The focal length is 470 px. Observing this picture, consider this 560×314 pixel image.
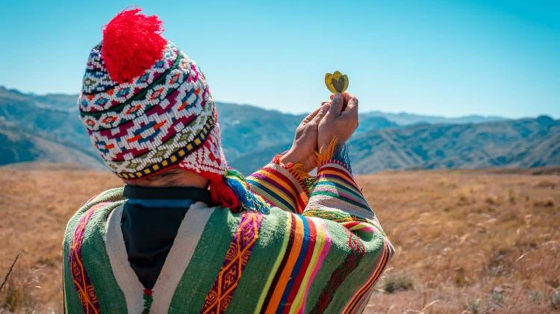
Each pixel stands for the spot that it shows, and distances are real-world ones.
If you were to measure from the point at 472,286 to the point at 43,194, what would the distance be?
2604 cm

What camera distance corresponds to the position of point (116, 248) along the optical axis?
1.57 metres

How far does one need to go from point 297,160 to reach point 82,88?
1.09 m

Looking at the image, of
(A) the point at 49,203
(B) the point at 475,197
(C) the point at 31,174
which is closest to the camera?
(B) the point at 475,197

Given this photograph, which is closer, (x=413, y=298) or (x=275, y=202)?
(x=275, y=202)

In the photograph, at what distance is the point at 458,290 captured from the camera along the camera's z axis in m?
5.06

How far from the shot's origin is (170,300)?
150 centimetres

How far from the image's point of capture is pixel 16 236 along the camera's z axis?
16.6m

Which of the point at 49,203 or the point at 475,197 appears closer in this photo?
the point at 475,197

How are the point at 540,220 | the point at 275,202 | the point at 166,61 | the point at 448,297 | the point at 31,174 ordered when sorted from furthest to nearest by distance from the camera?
the point at 31,174, the point at 540,220, the point at 448,297, the point at 275,202, the point at 166,61

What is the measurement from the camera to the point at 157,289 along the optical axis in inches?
59.5

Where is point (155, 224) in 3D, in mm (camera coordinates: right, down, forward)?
(-402, 217, 1497)

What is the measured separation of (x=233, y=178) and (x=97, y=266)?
557mm

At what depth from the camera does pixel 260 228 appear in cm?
153

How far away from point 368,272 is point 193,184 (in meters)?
0.73

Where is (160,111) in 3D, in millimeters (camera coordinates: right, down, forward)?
(-378, -143, 1470)

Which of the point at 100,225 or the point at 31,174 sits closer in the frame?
the point at 100,225

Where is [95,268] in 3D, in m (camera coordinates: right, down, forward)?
(-0.63, 0.38, 1.60)

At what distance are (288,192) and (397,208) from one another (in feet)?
60.5

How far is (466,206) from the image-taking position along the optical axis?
1667 centimetres

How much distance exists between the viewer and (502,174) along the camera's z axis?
66.1 meters

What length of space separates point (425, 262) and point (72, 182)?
31.0m

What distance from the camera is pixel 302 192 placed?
227cm
